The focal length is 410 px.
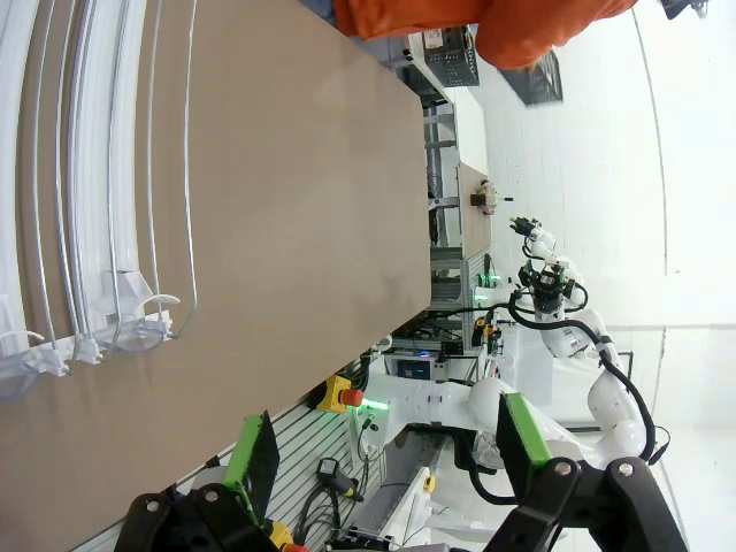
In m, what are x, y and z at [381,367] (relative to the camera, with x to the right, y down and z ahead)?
(0.013, 0.194, 1.152)

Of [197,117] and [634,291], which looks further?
[634,291]

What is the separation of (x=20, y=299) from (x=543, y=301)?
1.076m

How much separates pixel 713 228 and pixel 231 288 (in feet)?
15.283

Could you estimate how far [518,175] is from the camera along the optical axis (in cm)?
407.1

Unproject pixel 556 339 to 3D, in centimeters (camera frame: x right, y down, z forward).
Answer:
(50.7, 11.7, 109.7)

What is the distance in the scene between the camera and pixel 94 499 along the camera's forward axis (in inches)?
10.45

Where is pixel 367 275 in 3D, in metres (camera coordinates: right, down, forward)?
(-0.017, -0.043, 0.781)

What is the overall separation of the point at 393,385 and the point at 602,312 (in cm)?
370.1

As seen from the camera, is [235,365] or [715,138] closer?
[235,365]

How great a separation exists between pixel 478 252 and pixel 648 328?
2381 millimetres

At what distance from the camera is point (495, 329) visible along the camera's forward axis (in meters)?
2.907

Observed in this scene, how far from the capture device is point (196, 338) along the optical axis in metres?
0.392

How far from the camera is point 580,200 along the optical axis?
3851mm

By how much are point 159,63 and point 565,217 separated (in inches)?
167.60

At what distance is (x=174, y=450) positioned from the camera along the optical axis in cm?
35.8

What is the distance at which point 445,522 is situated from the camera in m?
1.050

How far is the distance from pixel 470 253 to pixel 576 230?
1977 millimetres

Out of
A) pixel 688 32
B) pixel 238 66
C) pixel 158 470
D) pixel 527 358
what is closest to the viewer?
pixel 158 470

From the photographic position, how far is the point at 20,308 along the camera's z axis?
0.706ft

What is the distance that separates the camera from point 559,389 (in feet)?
11.753

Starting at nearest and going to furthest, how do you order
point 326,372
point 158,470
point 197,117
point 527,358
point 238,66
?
point 158,470
point 197,117
point 238,66
point 326,372
point 527,358
